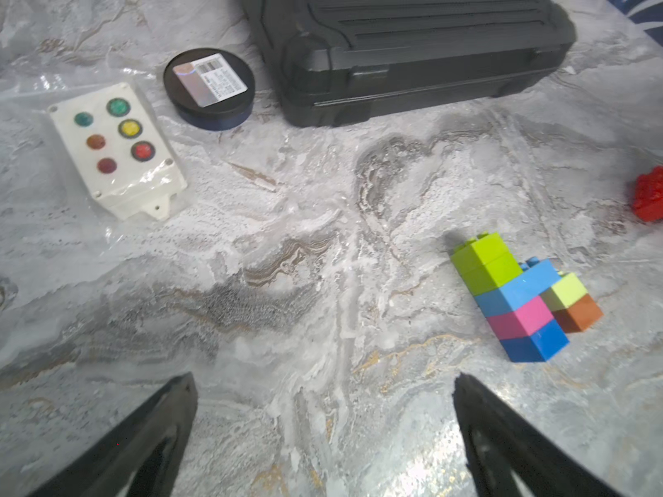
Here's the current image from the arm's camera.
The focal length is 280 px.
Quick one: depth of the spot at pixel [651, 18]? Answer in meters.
0.530 meters.
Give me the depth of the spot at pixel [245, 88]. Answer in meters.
0.253 meters.
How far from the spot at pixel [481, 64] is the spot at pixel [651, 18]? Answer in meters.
0.583 meters.
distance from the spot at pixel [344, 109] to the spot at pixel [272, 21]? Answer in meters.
0.096 meters.
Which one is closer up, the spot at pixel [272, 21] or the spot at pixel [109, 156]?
The spot at pixel [109, 156].
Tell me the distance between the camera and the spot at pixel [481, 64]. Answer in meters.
0.275 meters.
